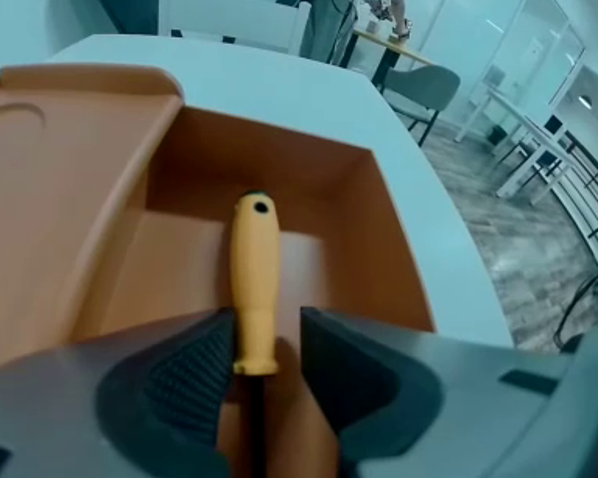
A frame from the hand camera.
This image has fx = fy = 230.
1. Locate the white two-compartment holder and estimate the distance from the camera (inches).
I don't see a white two-compartment holder.
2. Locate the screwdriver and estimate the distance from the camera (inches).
253,263, 5 in
